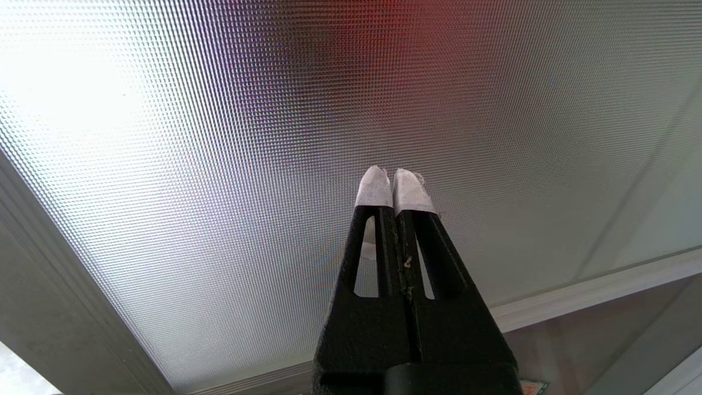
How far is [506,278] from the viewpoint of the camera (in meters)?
0.408

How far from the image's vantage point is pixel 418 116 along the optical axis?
0.298 meters

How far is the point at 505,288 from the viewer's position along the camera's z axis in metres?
0.423

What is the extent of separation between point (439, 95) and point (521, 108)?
0.076m

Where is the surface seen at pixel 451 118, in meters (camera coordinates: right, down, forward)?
(0.082, -0.064, 0.305)

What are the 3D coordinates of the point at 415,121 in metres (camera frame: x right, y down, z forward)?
(0.052, -0.061, 0.301)

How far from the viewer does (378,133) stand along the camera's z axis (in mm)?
300

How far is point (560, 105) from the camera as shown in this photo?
30.9 centimetres

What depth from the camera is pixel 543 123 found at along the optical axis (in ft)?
1.037

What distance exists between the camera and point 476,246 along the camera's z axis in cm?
36.8

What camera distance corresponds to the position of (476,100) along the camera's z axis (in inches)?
11.69

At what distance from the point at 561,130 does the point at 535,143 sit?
0.023 m

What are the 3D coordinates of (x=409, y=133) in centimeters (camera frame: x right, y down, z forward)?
(4.8, -5.3, 30.7)

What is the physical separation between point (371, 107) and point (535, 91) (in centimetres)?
13.6

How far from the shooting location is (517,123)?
0.314 meters
